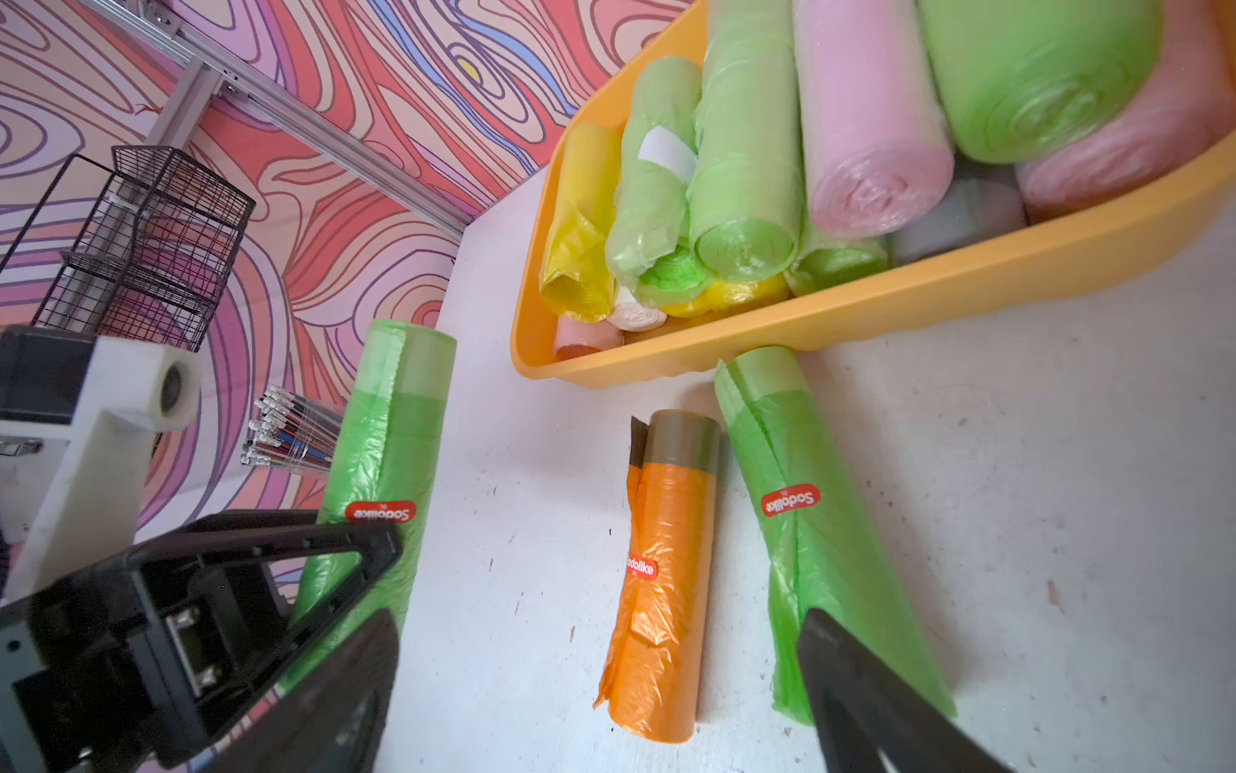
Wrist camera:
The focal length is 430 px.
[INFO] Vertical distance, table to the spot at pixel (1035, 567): 0.0 cm.
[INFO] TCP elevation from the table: 15.4 cm.
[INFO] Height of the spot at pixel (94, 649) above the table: 23.2 cm.
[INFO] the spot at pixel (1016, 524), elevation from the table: 0.0 cm.
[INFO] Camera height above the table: 23.0 cm.
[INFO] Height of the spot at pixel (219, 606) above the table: 20.5 cm.
